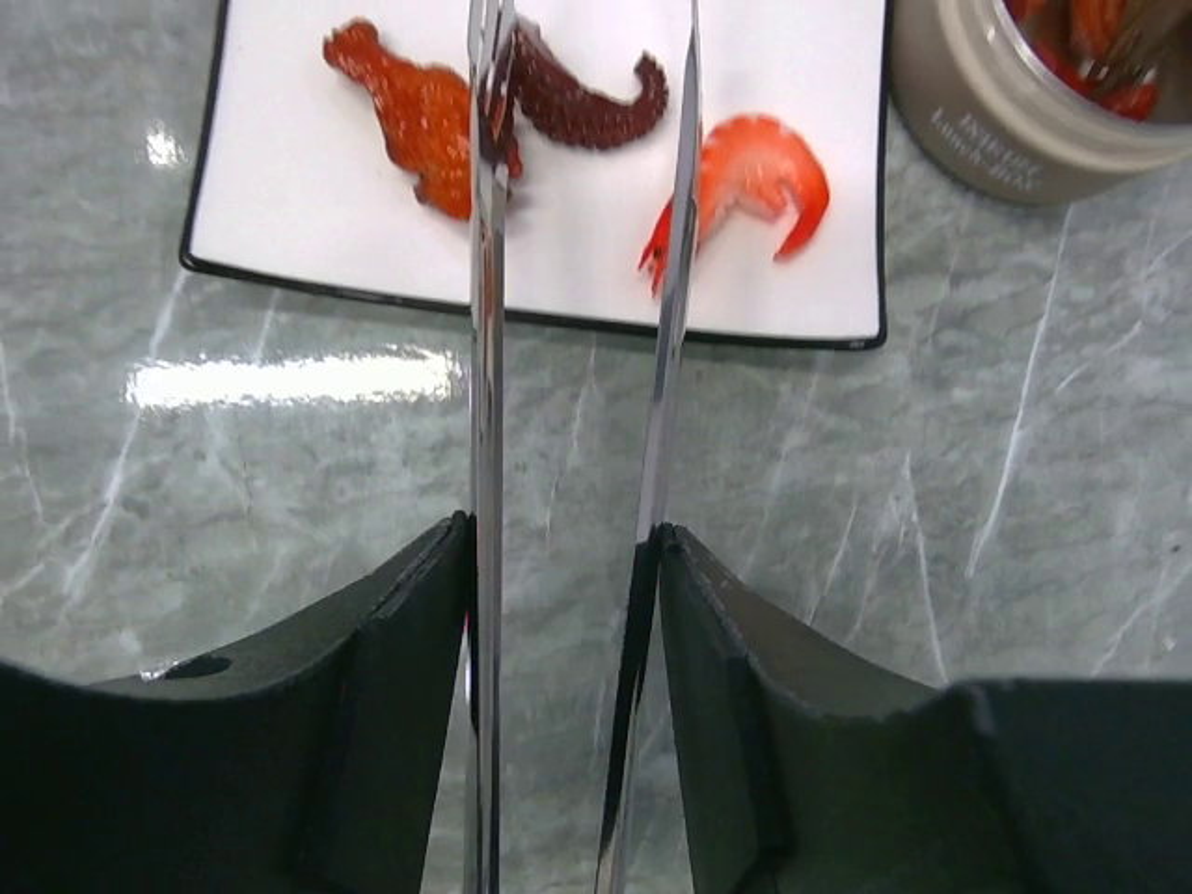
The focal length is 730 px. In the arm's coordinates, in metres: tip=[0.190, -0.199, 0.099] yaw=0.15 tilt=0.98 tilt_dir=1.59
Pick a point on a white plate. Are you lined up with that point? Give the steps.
White plate: at (300, 203)
Going straight down, the gripper lands at: (526, 528)
Gap right in the picture ≈ -0.070 m
Gap up in the picture ≈ 0.097 m
Picture right, in the arm's axes = (cos(yaw), sin(yaw)) = (cos(0.15), sin(0.15)) = (0.989, 0.149)
Picture up, in the arm's axes = (-sin(yaw), cos(yaw)) = (-0.149, 0.989)
Move = gap right × picture right + gap up × picture up = -0.070 × (0.989, 0.149) + 0.097 × (-0.149, 0.989) = (-0.084, 0.086) m
New position = tip + move = (0.190, -0.199) + (-0.084, 0.086) = (0.106, -0.113) m
Length of the move = √((-0.084)² + 0.086²) = 0.120 m
Lined up (within 0.02 m)? 0.120 ≥ 0.02, so no
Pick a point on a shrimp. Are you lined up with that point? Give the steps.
Shrimp: at (758, 166)
Going straight down, the gripper lands at: (526, 528)
Gap right in the picture ≈ 0.071 m
Gap up in the picture ≈ 0.117 m
Picture right, in the arm's axes = (cos(yaw), sin(yaw)) = (cos(0.15), sin(0.15)) = (0.989, 0.149)
Picture up, in the arm's axes = (-sin(yaw), cos(yaw)) = (-0.149, 0.989)
Move = gap right × picture right + gap up × picture up = 0.071 × (0.989, 0.149) + 0.117 × (-0.149, 0.989) = (0.053, 0.126) m
New position = tip + move = (0.190, -0.199) + (0.053, 0.126) = (0.243, -0.073) m
Length of the move = √(0.053² + 0.126²) = 0.137 m
Lined up (within 0.02 m)? 0.137 ≥ 0.02, so no
